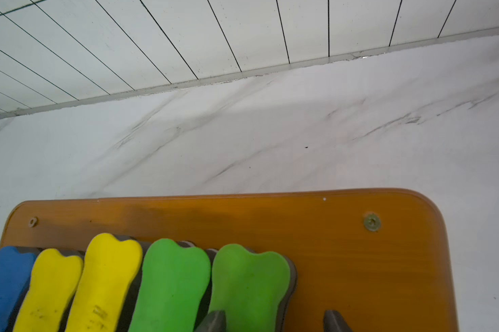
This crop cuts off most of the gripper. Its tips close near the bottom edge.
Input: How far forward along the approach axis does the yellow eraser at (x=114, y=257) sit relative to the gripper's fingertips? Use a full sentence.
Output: The fingertips would draw even with the yellow eraser at (x=114, y=257) after a forward move of 31 mm.
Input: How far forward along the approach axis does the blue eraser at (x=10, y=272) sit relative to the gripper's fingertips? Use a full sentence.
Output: The fingertips would draw even with the blue eraser at (x=10, y=272) after a forward move of 41 mm.
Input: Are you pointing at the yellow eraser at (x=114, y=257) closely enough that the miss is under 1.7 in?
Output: No
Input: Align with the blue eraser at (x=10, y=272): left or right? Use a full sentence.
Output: The blue eraser at (x=10, y=272) is positioned to the gripper's left.
